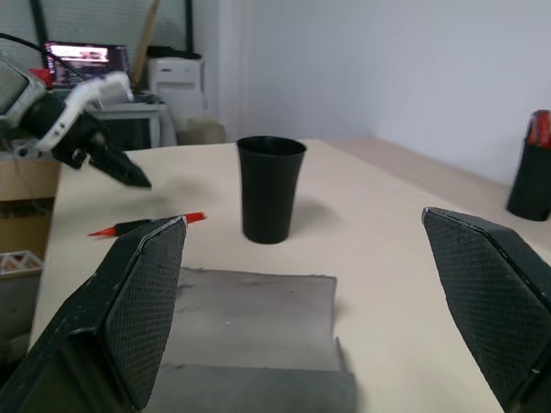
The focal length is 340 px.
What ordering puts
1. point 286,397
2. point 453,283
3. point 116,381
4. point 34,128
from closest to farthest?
point 116,381 → point 453,283 → point 286,397 → point 34,128

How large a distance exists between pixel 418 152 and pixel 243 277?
66.4 cm

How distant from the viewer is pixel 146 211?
1.479ft

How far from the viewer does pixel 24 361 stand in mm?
51

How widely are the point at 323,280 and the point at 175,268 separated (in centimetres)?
21.3

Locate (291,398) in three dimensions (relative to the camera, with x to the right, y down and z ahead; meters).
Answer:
(0.012, 0.124, 0.212)

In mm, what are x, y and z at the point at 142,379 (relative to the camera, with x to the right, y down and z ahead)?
(-26, 36, 67)

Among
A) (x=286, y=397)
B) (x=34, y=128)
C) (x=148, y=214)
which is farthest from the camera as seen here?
(x=148, y=214)

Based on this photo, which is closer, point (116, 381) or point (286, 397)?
point (116, 381)

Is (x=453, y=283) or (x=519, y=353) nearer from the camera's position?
(x=519, y=353)

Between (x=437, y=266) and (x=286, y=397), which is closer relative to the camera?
(x=437, y=266)

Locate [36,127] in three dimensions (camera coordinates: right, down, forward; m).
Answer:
(-0.249, -0.080, 0.351)

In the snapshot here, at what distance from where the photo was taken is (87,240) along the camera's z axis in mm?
382

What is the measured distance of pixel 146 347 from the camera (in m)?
0.069

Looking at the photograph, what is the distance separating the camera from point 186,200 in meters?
0.489

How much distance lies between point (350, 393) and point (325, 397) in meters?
0.017

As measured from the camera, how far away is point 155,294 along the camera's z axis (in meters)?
0.074

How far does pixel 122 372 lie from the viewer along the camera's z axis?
6.0 centimetres

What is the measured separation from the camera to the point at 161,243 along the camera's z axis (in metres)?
0.082

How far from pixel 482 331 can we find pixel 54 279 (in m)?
0.367

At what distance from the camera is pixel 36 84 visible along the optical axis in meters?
0.351

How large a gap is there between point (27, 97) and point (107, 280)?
379 millimetres

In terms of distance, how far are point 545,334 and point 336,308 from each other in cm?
25.8
